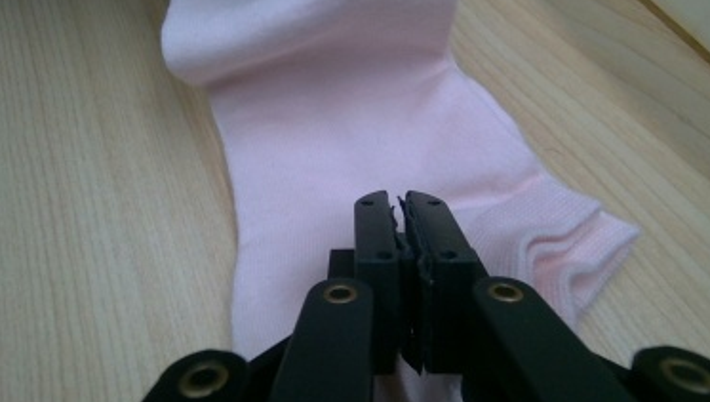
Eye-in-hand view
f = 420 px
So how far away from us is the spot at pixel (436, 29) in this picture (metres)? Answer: 0.118 m
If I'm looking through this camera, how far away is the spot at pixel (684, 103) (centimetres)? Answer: 14.2 cm
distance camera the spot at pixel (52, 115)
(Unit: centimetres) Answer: 13.7 cm
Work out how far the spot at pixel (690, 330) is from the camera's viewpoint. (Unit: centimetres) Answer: 10.6 cm
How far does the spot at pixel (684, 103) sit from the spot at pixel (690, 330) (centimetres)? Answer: 8.2 cm
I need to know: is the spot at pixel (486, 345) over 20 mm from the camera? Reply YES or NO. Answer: YES
